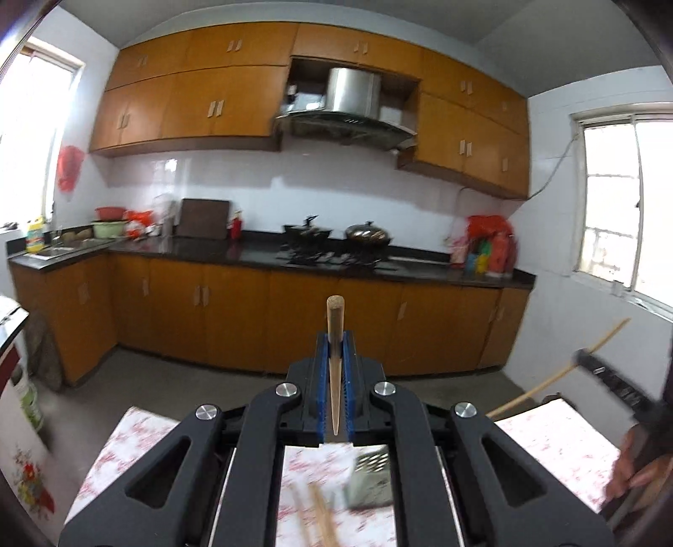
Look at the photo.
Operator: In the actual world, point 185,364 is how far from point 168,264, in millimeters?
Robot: 688 mm
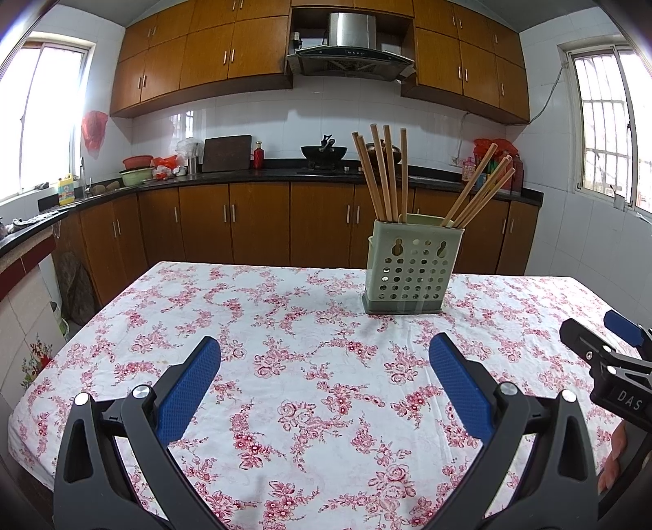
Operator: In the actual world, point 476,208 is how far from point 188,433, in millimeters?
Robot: 417 mm
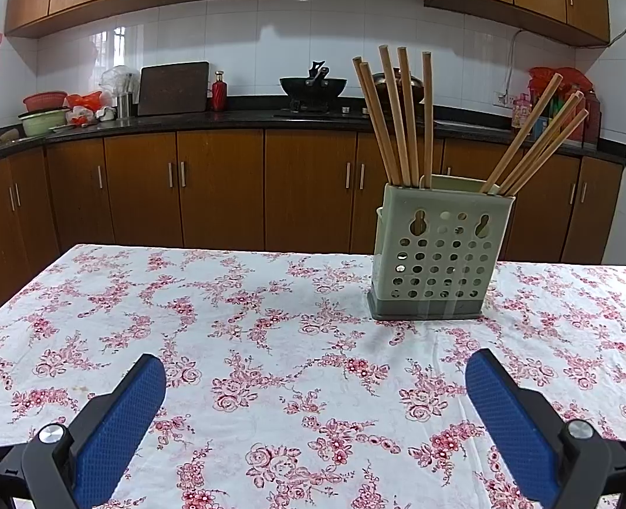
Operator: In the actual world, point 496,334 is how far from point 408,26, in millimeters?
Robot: 1925 mm
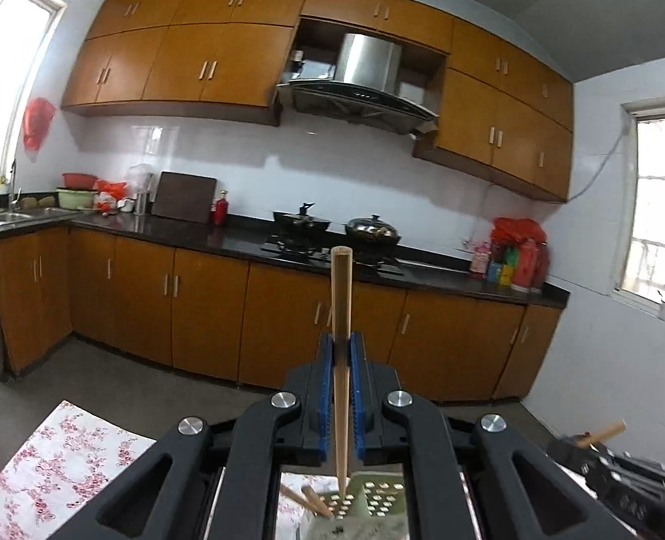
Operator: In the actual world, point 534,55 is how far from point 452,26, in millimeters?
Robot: 790 mm
